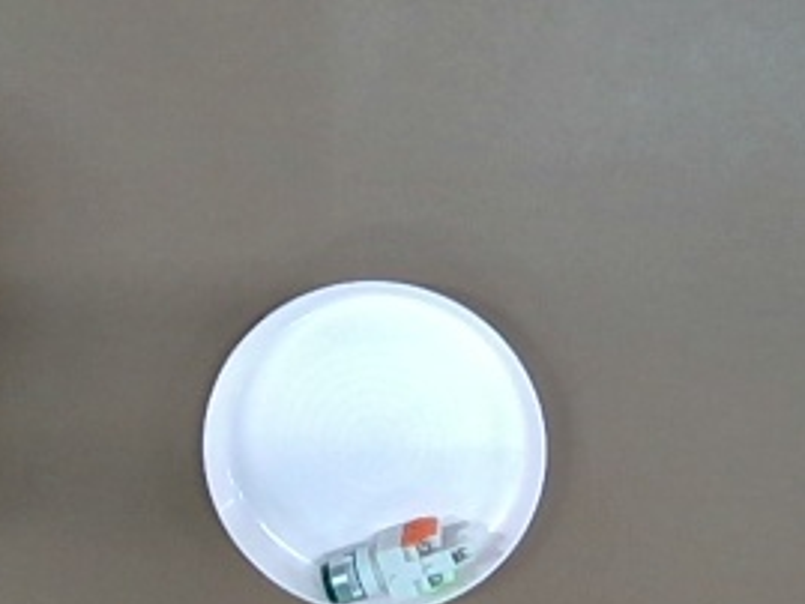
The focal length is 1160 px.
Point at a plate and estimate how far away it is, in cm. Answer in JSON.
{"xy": [372, 414], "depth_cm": 62.8}
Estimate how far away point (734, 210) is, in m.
0.61
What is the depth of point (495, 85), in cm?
60.6
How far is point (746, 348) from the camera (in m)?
0.62
